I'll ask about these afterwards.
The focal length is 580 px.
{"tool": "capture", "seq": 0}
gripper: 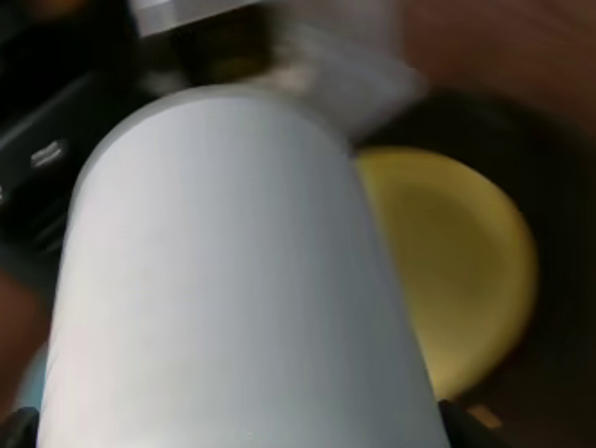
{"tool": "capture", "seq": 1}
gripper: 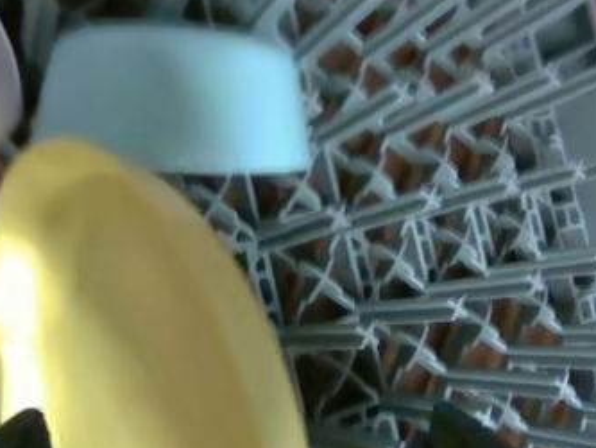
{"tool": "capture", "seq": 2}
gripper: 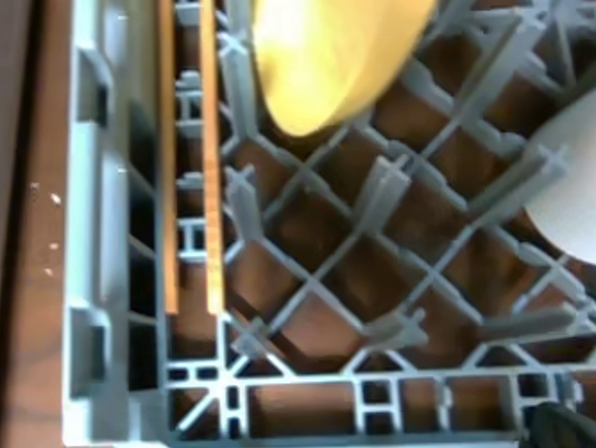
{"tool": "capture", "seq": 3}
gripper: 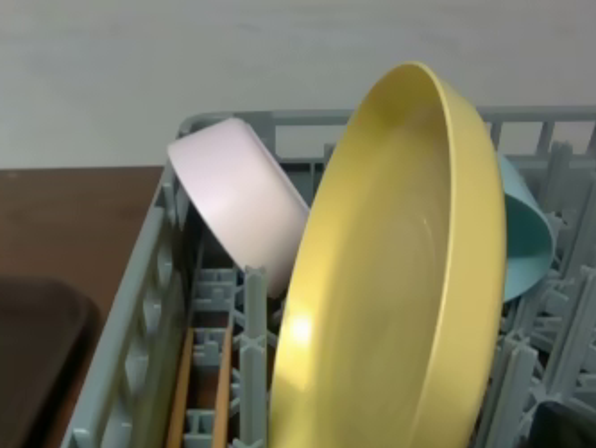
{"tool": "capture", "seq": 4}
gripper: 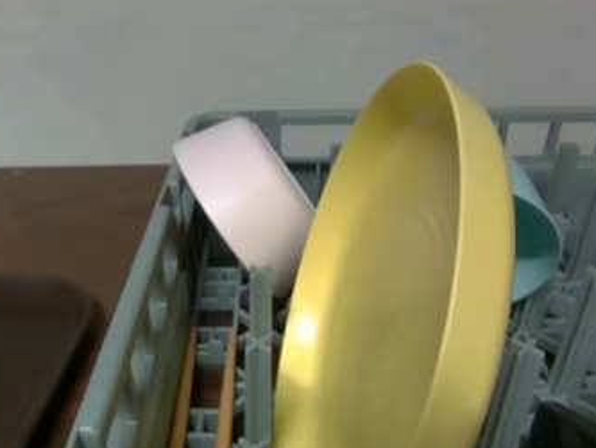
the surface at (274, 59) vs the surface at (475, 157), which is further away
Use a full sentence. In terms of distance to the camera, between the surface at (274, 59) and the surface at (475, 157) the larger belongs to the surface at (274, 59).
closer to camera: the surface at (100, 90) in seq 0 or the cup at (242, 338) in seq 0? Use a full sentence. From the camera's viewpoint, the closer of the surface at (100, 90) in seq 0 and the cup at (242, 338) in seq 0 is the cup at (242, 338) in seq 0.
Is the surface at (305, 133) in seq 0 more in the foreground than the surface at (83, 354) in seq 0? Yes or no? No
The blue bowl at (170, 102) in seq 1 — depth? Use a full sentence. Relative to the camera, the blue bowl at (170, 102) in seq 1 sits at a depth of 196 millimetres.
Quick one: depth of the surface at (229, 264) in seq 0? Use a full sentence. The z-distance from the camera to the surface at (229, 264) in seq 0 is 85 millimetres.
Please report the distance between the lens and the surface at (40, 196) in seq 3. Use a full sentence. The surface at (40, 196) in seq 3 has a depth from the camera of 541 millimetres.
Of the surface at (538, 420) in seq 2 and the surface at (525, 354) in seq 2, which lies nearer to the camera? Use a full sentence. Between the surface at (538, 420) in seq 2 and the surface at (525, 354) in seq 2, the one closer to the camera is the surface at (538, 420) in seq 2.
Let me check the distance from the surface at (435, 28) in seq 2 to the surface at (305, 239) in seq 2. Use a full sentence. The distance separating the surface at (435, 28) in seq 2 and the surface at (305, 239) in seq 2 is roughly 126 millimetres.
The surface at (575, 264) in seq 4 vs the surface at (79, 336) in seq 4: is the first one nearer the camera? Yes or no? No
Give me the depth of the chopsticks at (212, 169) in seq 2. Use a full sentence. The distance from the camera to the chopsticks at (212, 169) in seq 2 comes out to 278 millimetres.
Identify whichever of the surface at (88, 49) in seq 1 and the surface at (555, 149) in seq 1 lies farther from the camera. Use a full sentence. Between the surface at (88, 49) in seq 1 and the surface at (555, 149) in seq 1, the one lying at greater depth is the surface at (555, 149) in seq 1.
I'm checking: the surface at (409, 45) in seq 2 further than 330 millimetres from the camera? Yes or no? No
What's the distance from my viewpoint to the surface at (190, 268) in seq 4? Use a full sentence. The surface at (190, 268) in seq 4 lies at roughly 367 millimetres from the camera.
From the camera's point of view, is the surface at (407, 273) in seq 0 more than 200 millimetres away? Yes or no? Yes
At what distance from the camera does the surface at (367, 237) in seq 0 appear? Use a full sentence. Looking through the camera, the surface at (367, 237) in seq 0 is about 103 millimetres away.
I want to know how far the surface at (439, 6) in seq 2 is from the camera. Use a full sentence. The photo places the surface at (439, 6) in seq 2 at a depth of 305 millimetres.
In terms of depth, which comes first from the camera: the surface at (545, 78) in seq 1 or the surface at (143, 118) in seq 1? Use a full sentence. Looking at the surface at (545, 78) in seq 1 and the surface at (143, 118) in seq 1, the camera sits closer to the surface at (143, 118) in seq 1.
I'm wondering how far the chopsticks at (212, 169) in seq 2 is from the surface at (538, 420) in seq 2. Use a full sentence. Taking depth into account, the surface at (538, 420) in seq 2 and the chopsticks at (212, 169) in seq 2 are 209 millimetres apart.
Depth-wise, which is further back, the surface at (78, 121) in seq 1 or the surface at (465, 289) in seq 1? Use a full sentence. When the surface at (78, 121) in seq 1 and the surface at (465, 289) in seq 1 are compared by camera distance, the farther is the surface at (465, 289) in seq 1.
